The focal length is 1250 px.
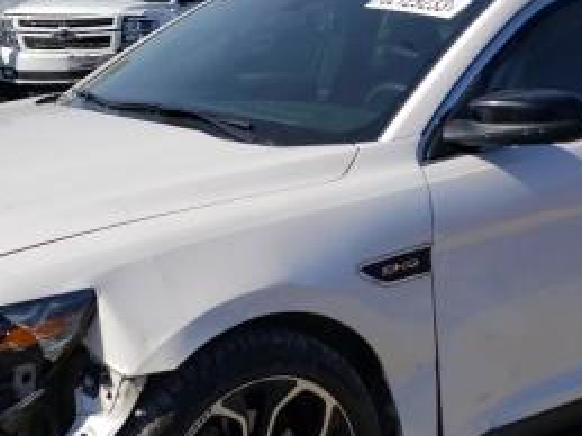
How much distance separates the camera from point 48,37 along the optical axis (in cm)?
1395

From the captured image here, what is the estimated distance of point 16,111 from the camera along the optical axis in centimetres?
429

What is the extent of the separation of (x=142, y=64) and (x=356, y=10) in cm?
83

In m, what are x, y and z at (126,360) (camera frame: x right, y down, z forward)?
(-0.36, 0.31, 2.71)

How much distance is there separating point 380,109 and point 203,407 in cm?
107

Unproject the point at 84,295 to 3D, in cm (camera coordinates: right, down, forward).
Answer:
(-45, 17, 271)

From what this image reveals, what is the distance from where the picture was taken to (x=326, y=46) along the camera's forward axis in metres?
3.88

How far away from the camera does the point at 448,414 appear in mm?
3365

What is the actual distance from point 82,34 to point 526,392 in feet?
36.1

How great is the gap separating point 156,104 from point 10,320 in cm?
138

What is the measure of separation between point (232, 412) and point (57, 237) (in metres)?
0.58

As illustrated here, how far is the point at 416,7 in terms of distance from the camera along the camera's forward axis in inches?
151

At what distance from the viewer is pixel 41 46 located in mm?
14005

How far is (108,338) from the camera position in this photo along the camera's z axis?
2.71 m

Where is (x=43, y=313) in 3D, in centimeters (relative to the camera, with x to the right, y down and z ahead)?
(-53, 20, 267)

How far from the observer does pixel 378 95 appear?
11.6 feet

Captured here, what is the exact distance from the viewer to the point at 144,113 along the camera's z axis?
3867mm

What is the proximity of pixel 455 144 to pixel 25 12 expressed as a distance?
11448 millimetres
